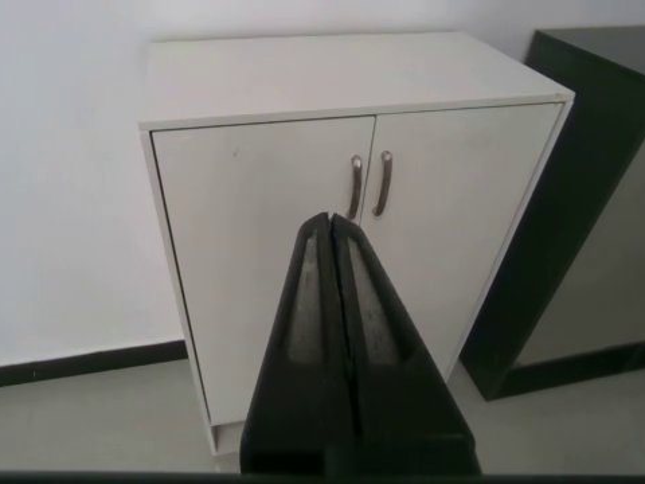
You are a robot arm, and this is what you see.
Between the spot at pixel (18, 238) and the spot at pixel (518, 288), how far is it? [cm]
112.9 centimetres
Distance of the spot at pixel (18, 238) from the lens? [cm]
83.1 centimetres
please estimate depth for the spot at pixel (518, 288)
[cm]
110.5 centimetres
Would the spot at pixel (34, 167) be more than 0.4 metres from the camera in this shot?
yes
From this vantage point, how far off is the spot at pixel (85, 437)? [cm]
101.0 centimetres
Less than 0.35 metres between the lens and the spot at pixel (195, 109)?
no
